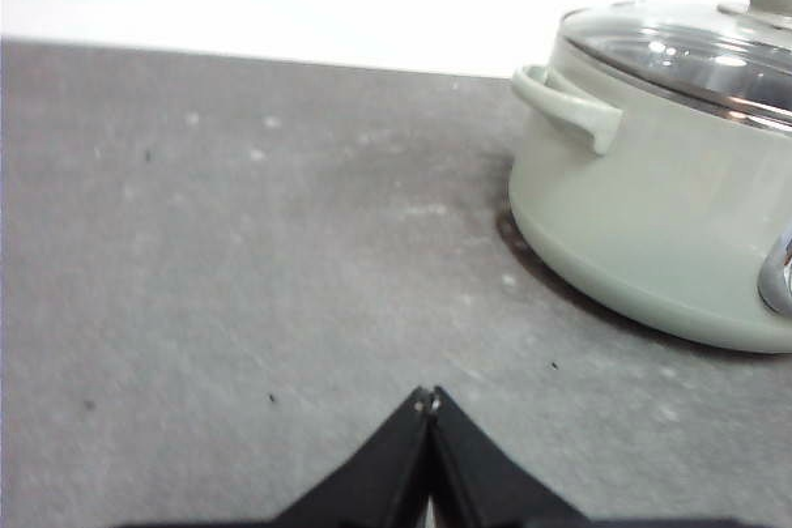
Question: How far is the pot located at (680, 208) from my fingertips? Reply in plain English.
Answer: From the fingertips, the distance to the pot located at (680, 208) comes to 21.2 cm.

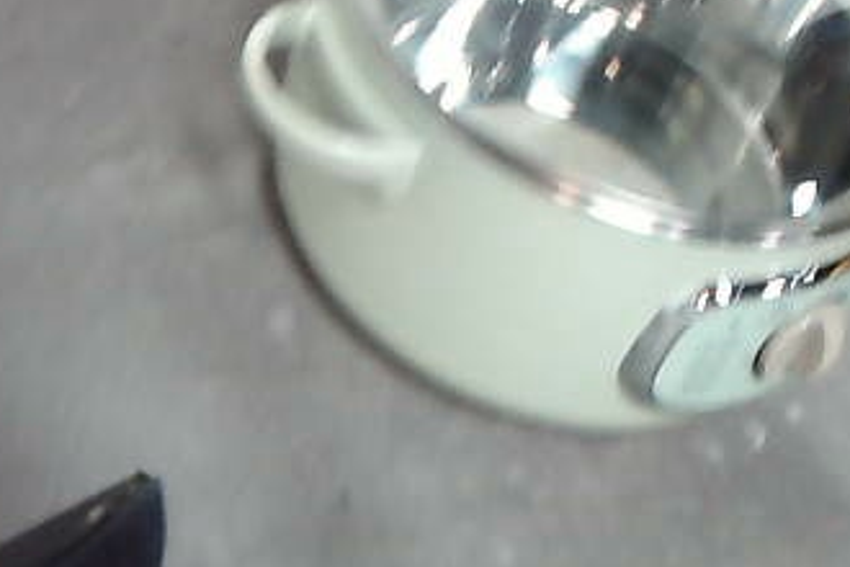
Question: How far is the pot located at (565, 269) from my fingertips? Reply in plain English.
Answer: From the fingertips, the distance to the pot located at (565, 269) comes to 23.7 cm.

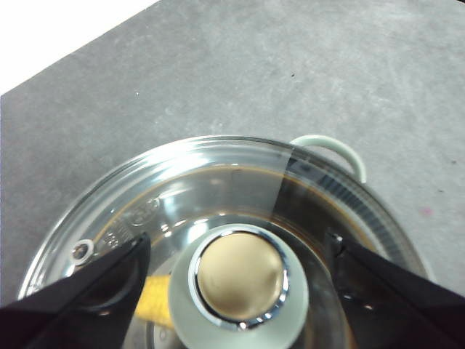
Question: How far is the lid located at (218, 175) from my fingertips? Reply in plain English.
Answer: From the fingertips, the distance to the lid located at (218, 175) comes to 13.2 cm.

